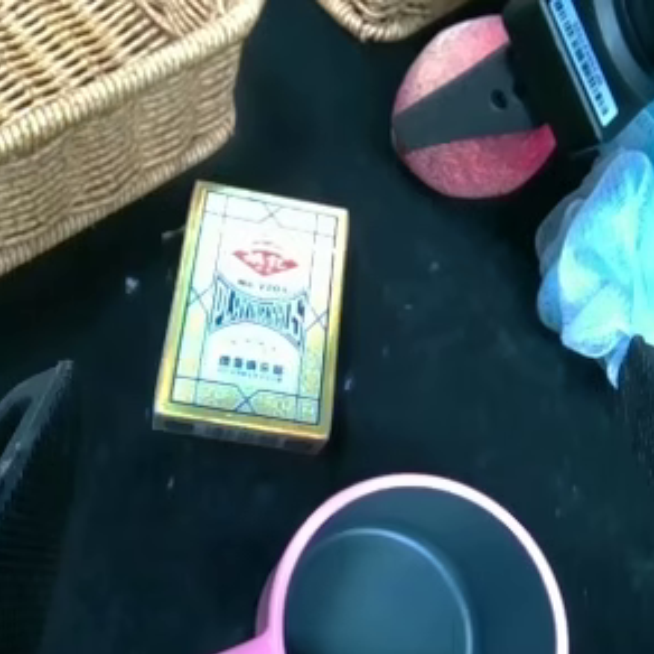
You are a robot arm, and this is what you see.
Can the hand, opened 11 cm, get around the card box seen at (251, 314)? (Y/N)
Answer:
Y
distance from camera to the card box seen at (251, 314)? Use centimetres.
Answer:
25.9 cm
